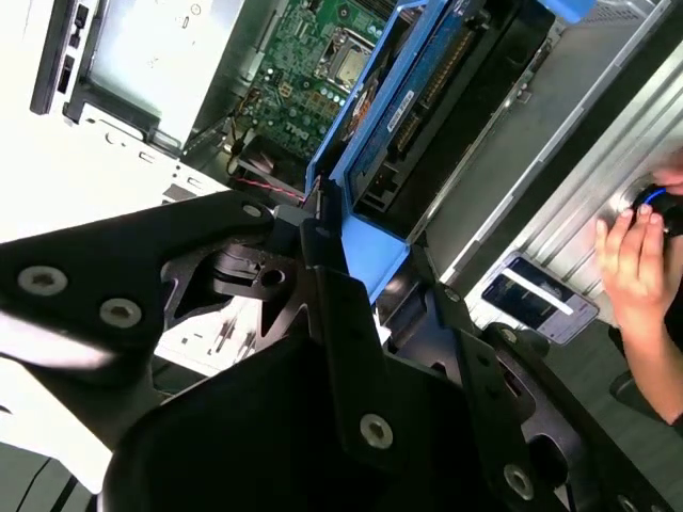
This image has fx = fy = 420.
Q1. Estimate depth: the disk seen at (422, 96).
A1. Maybe 5.5 in.

Q2. Which object has the greater depth, the point at (310, 127) or the point at (510, 472)?
A2. The point at (310, 127) is the more distant one.

Q3. With the point at (560, 452) as zero, what's the depth of the point at (138, 40)?
A3. Roughly 7.4 in.

Q4. For the point at (287, 394) and the point at (88, 83), which is farther from the camera?
A4. It would be the point at (88, 83).

